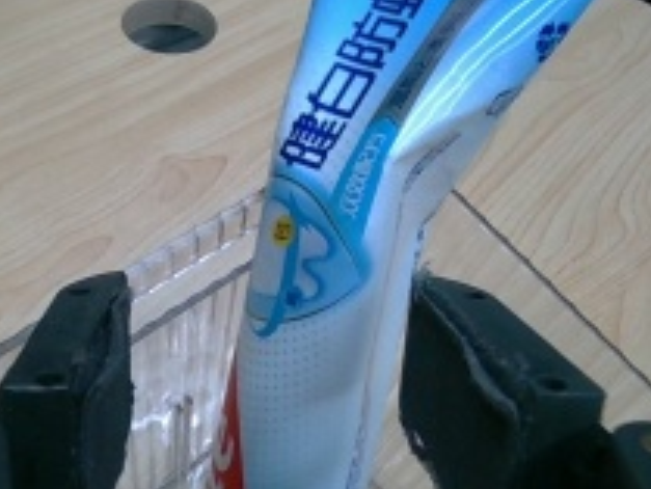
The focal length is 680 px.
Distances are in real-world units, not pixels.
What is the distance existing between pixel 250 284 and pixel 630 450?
0.229 feet

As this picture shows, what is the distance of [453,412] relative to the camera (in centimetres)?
9.1

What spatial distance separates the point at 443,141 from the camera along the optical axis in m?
0.118

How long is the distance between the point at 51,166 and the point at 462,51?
0.211 meters

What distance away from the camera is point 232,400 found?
0.420 ft

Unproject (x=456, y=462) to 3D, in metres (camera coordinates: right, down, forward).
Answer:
(0.016, 0.028, 0.090)

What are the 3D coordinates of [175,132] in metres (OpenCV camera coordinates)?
(-0.068, -0.051, 0.302)

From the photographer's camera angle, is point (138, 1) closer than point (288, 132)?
No

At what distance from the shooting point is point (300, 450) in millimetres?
123

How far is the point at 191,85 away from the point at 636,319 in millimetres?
217

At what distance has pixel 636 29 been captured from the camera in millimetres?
434

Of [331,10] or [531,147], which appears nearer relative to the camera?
[331,10]

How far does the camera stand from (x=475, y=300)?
99 millimetres

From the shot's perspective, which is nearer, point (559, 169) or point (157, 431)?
point (157, 431)

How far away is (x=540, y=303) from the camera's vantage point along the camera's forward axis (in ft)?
0.483

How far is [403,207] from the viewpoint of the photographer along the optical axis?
119 mm

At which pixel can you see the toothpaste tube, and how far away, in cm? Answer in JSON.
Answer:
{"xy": [353, 325], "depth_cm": 11.9}

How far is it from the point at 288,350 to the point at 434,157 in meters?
0.041
